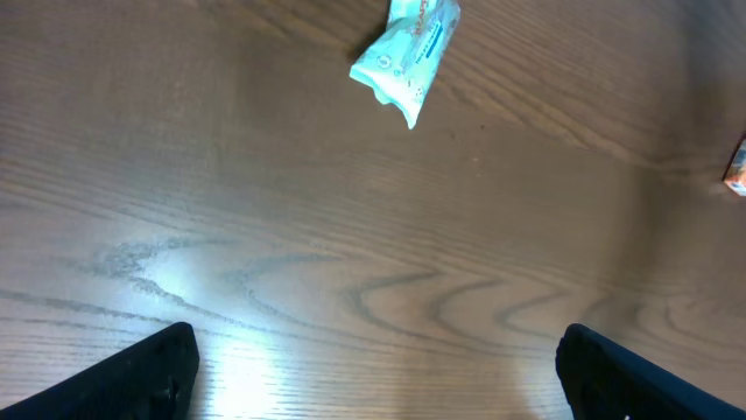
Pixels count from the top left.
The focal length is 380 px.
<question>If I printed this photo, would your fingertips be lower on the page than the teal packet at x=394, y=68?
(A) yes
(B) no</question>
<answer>A</answer>
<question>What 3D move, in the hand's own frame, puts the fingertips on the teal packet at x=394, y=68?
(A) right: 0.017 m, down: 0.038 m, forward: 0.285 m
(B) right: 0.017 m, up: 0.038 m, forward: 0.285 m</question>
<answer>B</answer>
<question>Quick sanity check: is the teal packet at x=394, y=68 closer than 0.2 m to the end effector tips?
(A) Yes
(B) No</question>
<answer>B</answer>
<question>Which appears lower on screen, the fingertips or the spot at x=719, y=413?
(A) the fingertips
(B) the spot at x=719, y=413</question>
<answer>B</answer>
